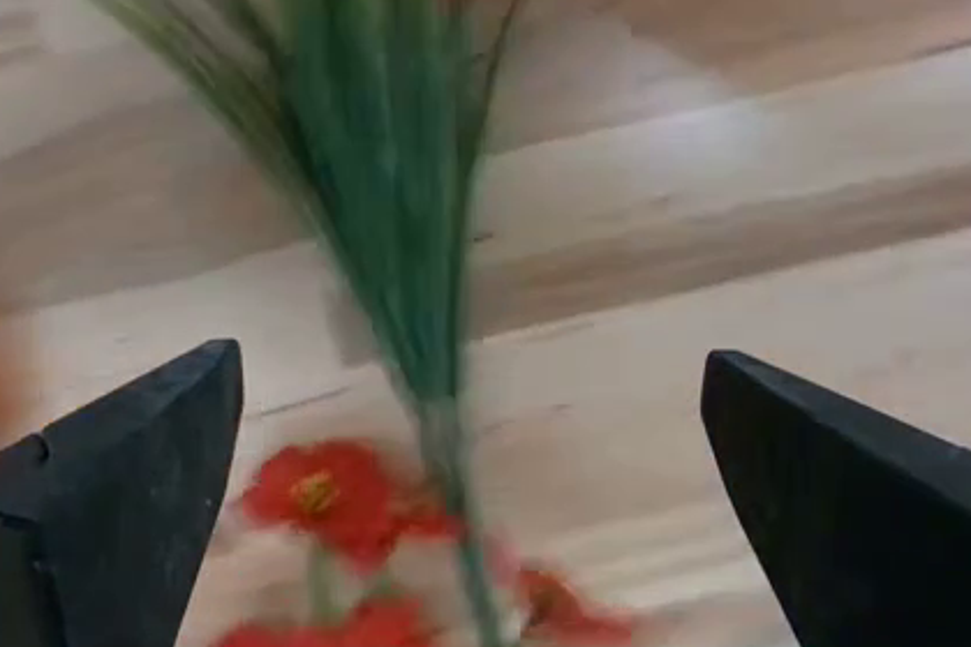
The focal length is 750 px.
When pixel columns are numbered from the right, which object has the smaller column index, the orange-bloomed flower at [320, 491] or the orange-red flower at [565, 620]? the orange-red flower
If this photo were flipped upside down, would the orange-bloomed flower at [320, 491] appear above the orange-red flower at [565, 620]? no
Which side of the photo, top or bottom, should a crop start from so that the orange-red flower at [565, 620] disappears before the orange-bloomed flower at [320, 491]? bottom
